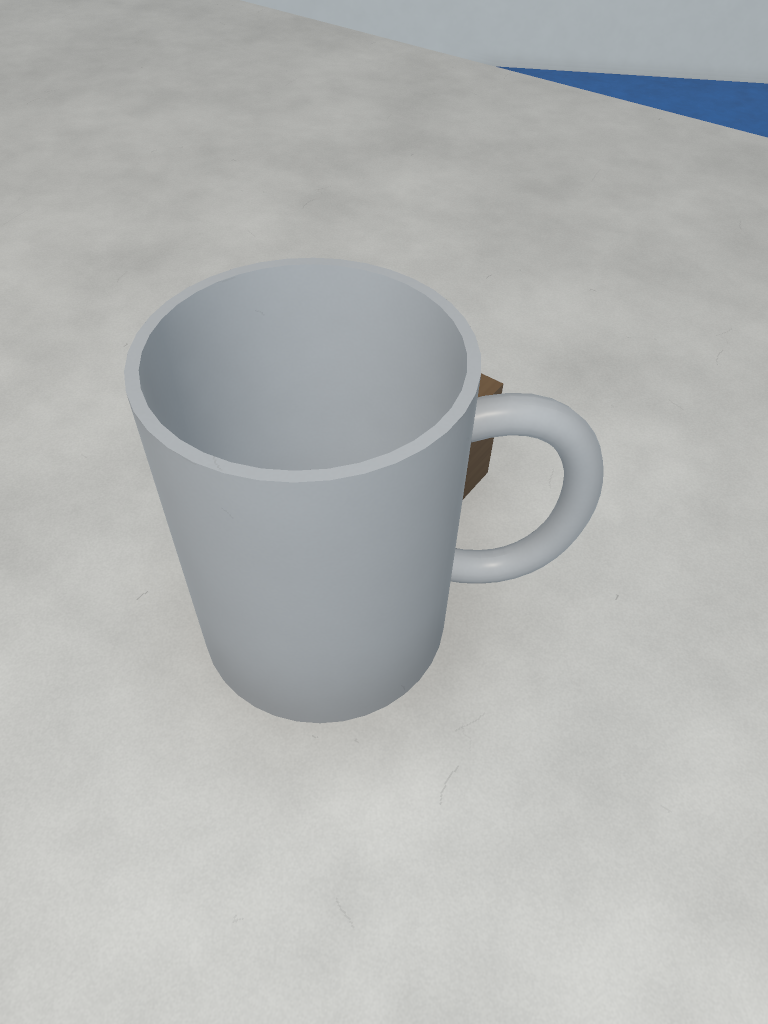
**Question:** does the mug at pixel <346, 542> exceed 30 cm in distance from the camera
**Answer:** no

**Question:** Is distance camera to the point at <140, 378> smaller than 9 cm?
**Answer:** no

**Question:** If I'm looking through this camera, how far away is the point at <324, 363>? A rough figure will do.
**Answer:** 21 cm

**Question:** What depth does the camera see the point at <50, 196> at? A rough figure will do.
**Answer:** 41 cm

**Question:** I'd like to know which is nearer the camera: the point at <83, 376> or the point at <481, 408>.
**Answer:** the point at <481, 408>

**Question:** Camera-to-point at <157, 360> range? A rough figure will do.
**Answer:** 17 cm

